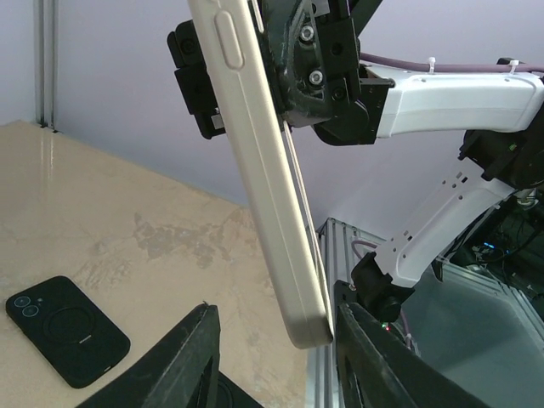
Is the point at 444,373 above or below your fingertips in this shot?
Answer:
In the shot, the point at 444,373 is below the fingertips.
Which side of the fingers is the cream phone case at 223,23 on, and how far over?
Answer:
12 mm to the left, more or less.
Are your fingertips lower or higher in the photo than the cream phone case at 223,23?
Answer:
The fingertips are lower in the photo.
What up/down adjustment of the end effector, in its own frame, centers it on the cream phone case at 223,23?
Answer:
Shift 76 mm up.
